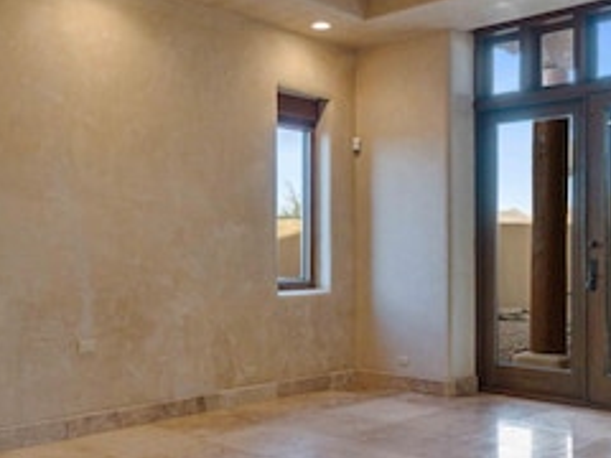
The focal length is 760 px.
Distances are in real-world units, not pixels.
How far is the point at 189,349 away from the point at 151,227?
972 mm

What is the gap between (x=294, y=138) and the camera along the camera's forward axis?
6.83 metres

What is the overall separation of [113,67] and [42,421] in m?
2.42

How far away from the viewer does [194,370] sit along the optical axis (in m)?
5.73

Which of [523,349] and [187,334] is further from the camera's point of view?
[523,349]

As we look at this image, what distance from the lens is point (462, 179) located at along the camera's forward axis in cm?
658

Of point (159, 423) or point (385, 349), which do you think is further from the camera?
point (385, 349)

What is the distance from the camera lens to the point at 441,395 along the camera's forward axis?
6417 mm

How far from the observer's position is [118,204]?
5.31 meters

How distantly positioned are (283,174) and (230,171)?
0.81 metres

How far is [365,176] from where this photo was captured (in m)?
7.03

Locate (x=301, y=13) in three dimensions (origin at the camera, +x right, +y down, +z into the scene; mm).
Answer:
(-31, -1707, 6102)

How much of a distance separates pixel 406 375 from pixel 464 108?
239cm

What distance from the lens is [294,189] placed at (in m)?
6.80

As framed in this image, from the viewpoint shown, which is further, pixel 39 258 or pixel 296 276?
pixel 296 276

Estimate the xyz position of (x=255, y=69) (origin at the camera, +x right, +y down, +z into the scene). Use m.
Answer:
(-0.41, -1.29, 6.25)

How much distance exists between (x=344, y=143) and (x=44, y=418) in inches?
141

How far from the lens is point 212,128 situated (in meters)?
5.90

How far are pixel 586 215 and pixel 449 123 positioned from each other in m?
1.35

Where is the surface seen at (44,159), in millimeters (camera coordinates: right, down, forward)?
(-1683, -448, 4922)

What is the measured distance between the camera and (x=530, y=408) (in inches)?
235
